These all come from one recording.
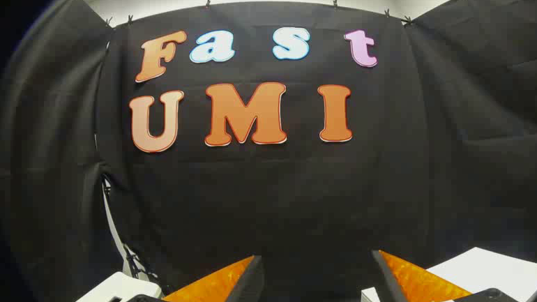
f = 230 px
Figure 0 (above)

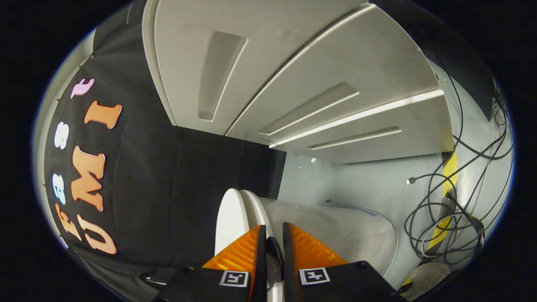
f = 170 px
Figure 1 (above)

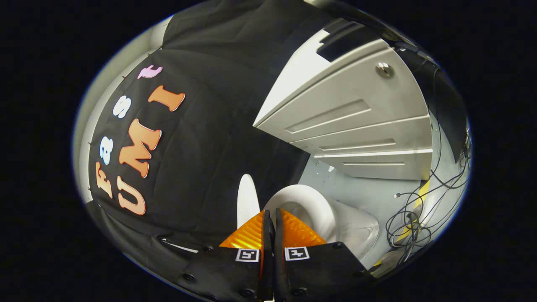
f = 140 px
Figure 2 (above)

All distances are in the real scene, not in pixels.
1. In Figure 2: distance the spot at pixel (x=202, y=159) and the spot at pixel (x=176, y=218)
Approx. 71.9 centimetres
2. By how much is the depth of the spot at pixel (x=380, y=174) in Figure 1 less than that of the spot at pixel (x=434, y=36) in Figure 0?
65.4 centimetres
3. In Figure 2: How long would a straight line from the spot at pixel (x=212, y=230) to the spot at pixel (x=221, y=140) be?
Approx. 103.4 centimetres
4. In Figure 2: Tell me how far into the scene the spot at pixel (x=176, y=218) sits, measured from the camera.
Approx. 88.7 centimetres
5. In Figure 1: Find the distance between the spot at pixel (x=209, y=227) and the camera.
Approx. 98.6 centimetres
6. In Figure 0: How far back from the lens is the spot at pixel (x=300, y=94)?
Approx. 110.8 centimetres
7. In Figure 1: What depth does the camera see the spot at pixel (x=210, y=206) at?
Approx. 97.7 centimetres
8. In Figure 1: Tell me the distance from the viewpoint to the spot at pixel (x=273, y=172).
Approx. 119.2 centimetres
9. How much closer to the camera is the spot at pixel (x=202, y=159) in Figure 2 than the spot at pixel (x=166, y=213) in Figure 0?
23.8 centimetres
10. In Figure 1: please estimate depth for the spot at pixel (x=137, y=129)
Approx. 73.9 centimetres
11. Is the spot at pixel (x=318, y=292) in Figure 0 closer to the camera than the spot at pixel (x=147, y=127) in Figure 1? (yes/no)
No
